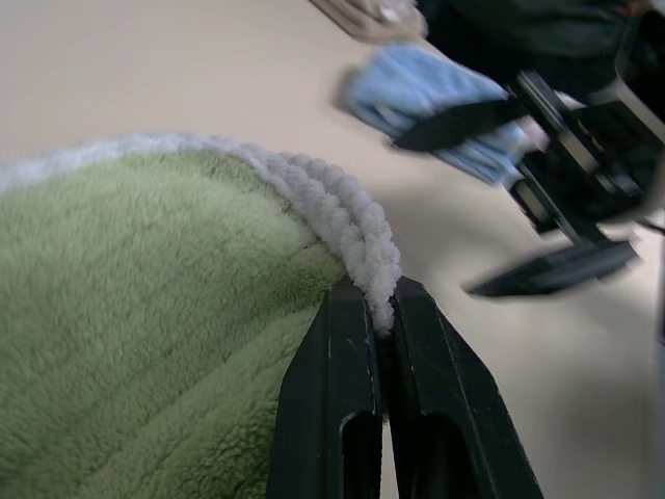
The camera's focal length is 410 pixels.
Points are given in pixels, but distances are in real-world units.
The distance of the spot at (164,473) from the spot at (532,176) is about 19.5cm.
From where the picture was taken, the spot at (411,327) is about 7.1cm away.
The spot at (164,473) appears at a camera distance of 6.8cm.
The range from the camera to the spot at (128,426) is 8.1cm.
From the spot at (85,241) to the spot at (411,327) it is 7.5cm.
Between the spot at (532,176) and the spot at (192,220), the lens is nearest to the spot at (192,220).
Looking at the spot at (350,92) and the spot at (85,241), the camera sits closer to the spot at (85,241).
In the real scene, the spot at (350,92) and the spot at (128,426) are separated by 32.8cm, point to point.
